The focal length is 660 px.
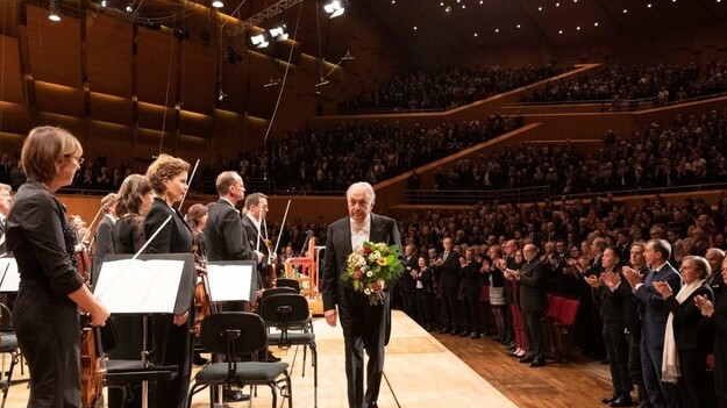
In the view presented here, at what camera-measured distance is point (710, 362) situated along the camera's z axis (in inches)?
195

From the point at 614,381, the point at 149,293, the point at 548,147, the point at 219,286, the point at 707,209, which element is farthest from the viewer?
the point at 548,147

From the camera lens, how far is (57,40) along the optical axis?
52.5 feet

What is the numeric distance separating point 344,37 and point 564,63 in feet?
26.3

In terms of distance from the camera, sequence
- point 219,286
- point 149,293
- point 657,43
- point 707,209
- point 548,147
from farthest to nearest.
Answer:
point 657,43
point 548,147
point 707,209
point 219,286
point 149,293

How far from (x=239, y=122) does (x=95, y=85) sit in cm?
474

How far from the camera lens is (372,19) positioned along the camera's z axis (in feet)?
82.2

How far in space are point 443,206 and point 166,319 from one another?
1392 centimetres

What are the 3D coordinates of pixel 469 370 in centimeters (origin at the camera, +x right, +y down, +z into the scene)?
(96, 151, 600)

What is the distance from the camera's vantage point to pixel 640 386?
5877 mm

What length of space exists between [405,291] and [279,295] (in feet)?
27.3

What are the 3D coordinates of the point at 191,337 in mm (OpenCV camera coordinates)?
(-907, 705, 3497)

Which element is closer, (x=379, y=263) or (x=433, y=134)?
(x=379, y=263)

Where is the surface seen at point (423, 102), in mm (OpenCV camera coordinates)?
(2008, -3359, 21826)

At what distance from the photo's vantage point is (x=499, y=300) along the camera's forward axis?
33.5 feet

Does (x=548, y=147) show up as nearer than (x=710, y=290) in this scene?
No

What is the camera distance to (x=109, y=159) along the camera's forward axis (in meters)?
18.0

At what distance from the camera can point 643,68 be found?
20.7 metres

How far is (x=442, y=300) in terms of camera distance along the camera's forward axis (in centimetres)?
1206

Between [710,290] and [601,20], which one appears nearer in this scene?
[710,290]

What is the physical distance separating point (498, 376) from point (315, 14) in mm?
16420

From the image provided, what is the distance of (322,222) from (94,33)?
293 inches

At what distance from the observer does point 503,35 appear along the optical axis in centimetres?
2475
